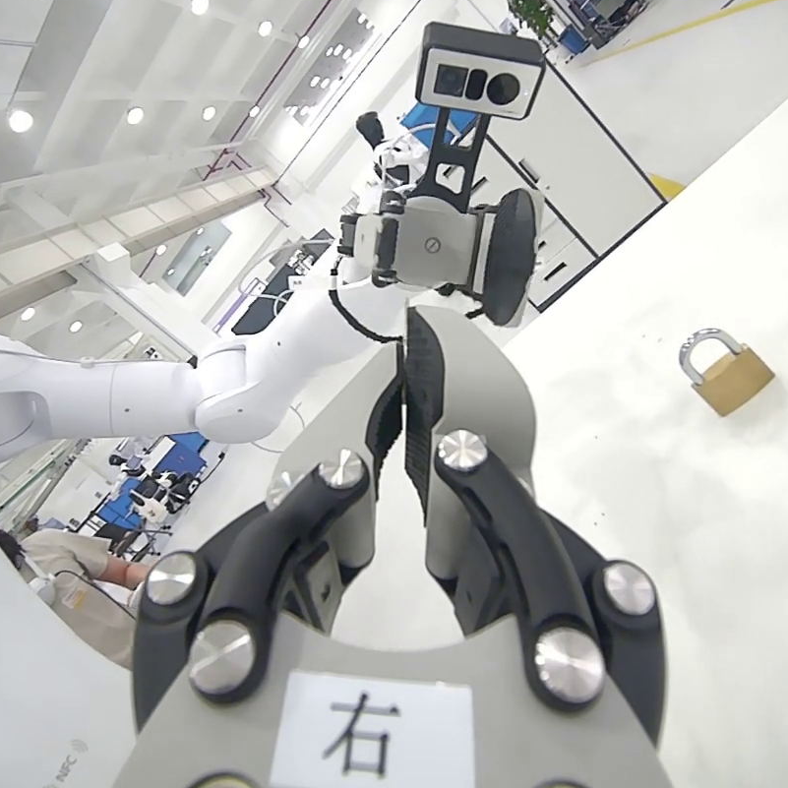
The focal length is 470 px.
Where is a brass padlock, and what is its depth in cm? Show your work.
Position in the image: (738, 375)
Opposite edges: (696, 390), (745, 345)
Size in the image = √((745 − 696)² + (390 − 345)²) = 67 px
Real size ≈ 4.1 cm
Depth = focal length × real size ÷ size in the image = 470 × 4.1 ÷ 67 = 28.8 cm
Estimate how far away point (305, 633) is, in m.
0.06
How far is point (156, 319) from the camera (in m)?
4.93
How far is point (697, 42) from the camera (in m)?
3.59
